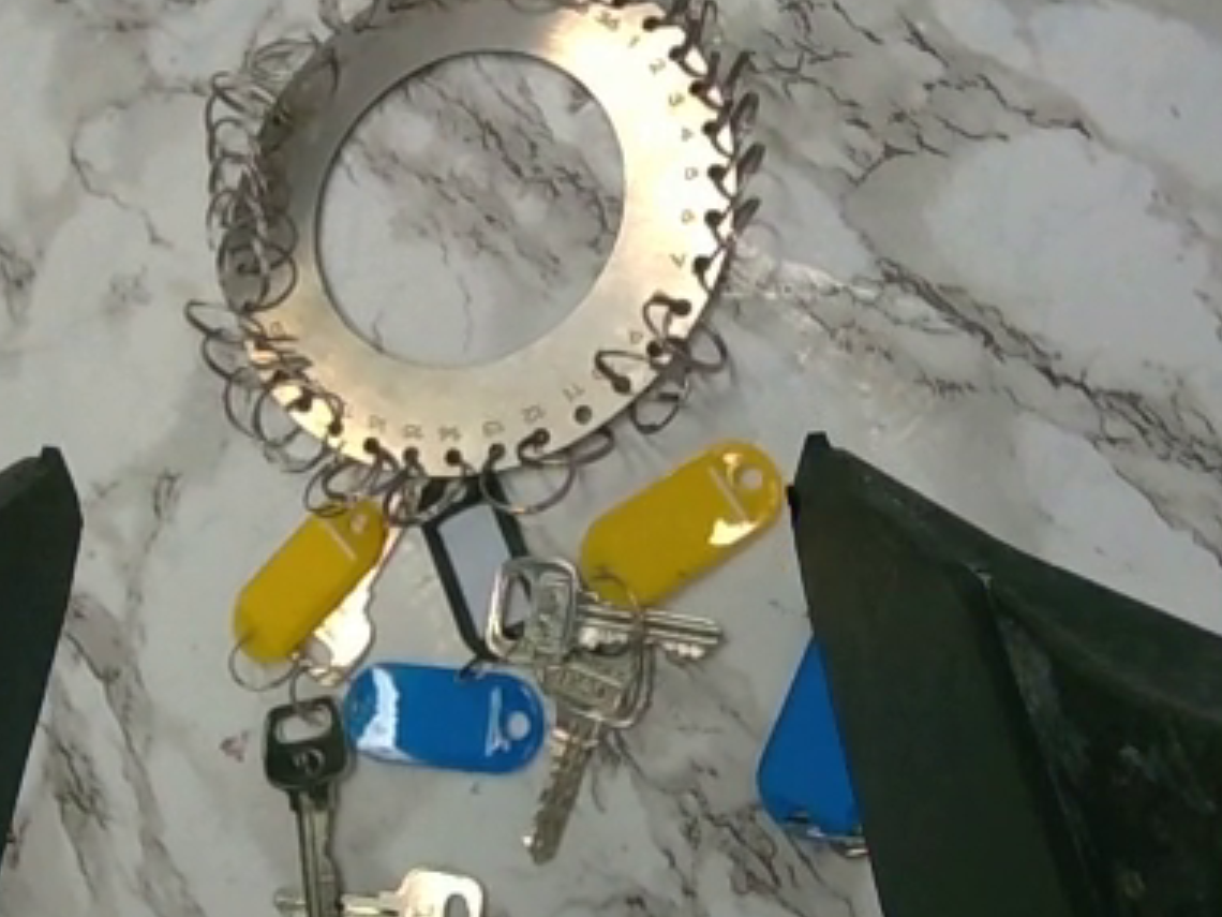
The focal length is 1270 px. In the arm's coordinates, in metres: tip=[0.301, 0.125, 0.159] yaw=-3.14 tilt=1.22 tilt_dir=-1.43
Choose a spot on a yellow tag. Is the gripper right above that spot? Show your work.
Yellow tag: at (689, 519)
Going straight down, the gripper lands at: (690, 601)
Error right in the image ~ 0.002 m
Error up in the image ~ 0.017 m
Image right, in the arm's axes = (cos(yaw), sin(yaw)) = (cos(-3.14), sin(-3.14)) = (-1.000, -0.002)
Image up, in the arm's axes = (-sin(yaw), cos(yaw)) = (0.002, -1.000)
Move = error right * image right + error up * image up = 0.002 * (-1.000, -0.002) + 0.017 * (0.002, -1.000) = (-0.002, -0.017) m
New position = tip + move = (0.301, 0.125) + (-0.002, -0.017) = (0.299, 0.108) m
Length of the move = sqrt((-0.002)**2 + (-0.017)**2) = 0.017 m
Lined up (within 0.02 m)? 0.017 < 0.02, so yes
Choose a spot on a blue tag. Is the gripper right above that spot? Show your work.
Blue tag: at (413, 712)
Going straight down, the gripper lands at: (690, 601)
Error right in the image ~ -0.066 m
Error up in the image ~ -0.023 m
Image right, in the arm's axes = (cos(yaw), sin(yaw)) = (cos(-3.14), sin(-3.14)) = (-1.000, -0.002)
Image up, in the arm's axes = (-sin(yaw), cos(yaw)) = (0.002, -1.000)
Move = error right * image right + error up * image up = -0.066 * (-1.000, -0.002) + (-0.023) * (0.002, -1.000) = (0.066, 0.023) m
New position = tip + move = (0.301, 0.125) + (0.066, 0.023) = (0.367, 0.148) m
Length of the move = sqrt(0.066**2 + 0.023**2) = 0.070 m
Lined up (within 0.02 m)? 0.070 >= 0.02, so no
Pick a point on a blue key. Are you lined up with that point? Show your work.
Blue key: at (805, 777)
Going straight down, the gripper lands at: (690, 601)
Error right in the image ~ 0.022 m
Error up in the image ~ -0.037 m
Image right, in the arm's axes = (cos(yaw), sin(yaw)) = (cos(-3.14), sin(-3.14)) = (-1.000, -0.002)
Image up, in the arm's axes = (-sin(yaw), cos(yaw)) = (0.002, -1.000)
Move = error right * image right + error up * image up = 0.022 * (-1.000, -0.002) + (-0.037) * (0.002, -1.000) = (-0.022, 0.037) m
New position = tip + move = (0.301, 0.125) + (-0.022, 0.037) = (0.279, 0.162) m
Length of the move = sqrt((-0.022)**2 + 0.037**2) = 0.043 m
Lined up (within 0.02 m)? 0.043 >= 0.02, so no
